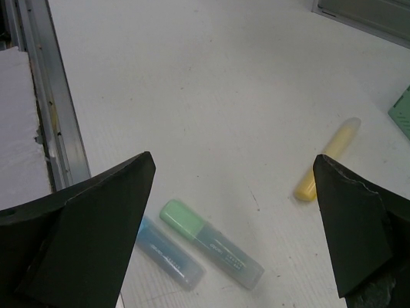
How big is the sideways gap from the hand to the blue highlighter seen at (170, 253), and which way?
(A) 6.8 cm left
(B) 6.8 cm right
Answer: A
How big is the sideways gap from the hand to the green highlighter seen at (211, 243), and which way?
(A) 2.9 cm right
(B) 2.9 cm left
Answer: B
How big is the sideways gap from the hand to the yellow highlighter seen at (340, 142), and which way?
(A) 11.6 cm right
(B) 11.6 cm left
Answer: A
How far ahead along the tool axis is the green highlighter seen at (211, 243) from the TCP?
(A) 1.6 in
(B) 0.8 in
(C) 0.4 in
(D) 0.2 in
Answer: B
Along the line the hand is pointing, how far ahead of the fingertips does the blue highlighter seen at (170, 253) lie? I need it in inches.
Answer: 0.3 in
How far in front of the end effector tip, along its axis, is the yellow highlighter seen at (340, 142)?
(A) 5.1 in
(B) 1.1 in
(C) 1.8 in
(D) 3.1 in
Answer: A
